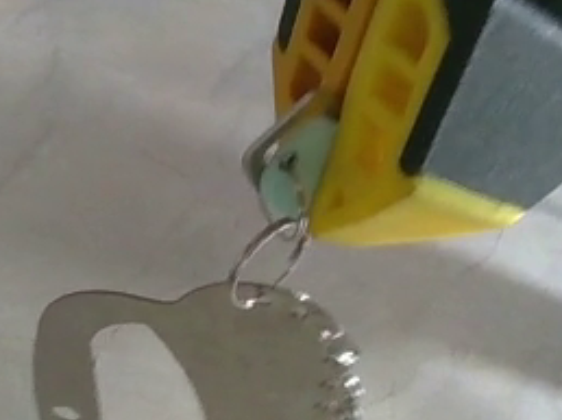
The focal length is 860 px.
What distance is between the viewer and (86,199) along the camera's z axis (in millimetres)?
511

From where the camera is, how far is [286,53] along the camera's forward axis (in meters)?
0.176

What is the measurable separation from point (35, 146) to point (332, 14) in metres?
0.411

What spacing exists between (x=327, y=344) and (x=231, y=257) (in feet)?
1.023

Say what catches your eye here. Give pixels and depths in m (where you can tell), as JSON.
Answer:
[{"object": "teal-headed key", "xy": [297, 173], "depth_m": 0.166}, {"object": "small split ring", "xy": [273, 246]}]

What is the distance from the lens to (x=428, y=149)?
14.5cm

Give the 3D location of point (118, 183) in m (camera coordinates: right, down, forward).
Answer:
(-0.101, -0.016, 0.526)

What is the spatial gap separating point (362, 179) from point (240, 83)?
49.3 centimetres

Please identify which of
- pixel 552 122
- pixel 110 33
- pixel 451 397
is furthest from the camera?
pixel 110 33

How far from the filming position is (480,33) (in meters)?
0.133

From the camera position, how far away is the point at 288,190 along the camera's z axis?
0.167m

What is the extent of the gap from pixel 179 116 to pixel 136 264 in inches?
6.09

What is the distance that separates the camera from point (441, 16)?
139mm

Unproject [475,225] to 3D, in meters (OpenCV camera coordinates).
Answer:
(0.037, 0.003, 0.168)

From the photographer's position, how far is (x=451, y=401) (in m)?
0.446

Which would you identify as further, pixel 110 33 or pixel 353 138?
pixel 110 33

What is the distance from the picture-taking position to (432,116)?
0.143m

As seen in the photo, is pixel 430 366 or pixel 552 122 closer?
pixel 552 122
